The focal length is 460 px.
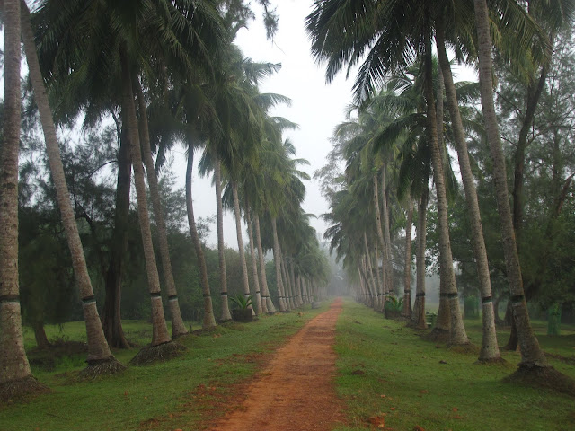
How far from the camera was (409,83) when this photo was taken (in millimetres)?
20500

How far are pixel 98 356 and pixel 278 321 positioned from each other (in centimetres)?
1499

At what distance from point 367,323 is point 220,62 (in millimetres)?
15970

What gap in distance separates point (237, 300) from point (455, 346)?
1426 centimetres

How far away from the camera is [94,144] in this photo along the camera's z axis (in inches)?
782

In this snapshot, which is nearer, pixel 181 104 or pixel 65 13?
pixel 65 13

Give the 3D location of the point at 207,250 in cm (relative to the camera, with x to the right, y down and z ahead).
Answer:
(-751, 335, 4341)

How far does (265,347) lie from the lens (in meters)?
13.9

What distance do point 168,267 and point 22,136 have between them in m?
8.65

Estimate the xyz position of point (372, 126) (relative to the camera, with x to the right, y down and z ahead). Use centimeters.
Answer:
(524, -552, 2839)

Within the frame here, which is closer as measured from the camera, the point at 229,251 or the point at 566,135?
the point at 566,135

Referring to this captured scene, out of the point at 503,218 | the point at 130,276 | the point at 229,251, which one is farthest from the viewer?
the point at 229,251

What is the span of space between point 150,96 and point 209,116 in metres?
2.38

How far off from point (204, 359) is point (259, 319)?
1497 centimetres

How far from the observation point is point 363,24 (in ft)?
38.1

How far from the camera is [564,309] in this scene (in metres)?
24.1

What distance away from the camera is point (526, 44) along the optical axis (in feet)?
37.8

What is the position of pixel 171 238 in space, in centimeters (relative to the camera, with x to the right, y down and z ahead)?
(-666, 131, 2631)

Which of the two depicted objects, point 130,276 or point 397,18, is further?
point 130,276

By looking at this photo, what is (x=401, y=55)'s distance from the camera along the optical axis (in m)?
13.2

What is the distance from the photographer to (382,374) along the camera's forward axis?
31.4 ft

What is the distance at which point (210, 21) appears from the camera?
526 inches

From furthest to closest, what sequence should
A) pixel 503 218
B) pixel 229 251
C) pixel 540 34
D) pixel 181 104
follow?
pixel 229 251 → pixel 181 104 → pixel 540 34 → pixel 503 218
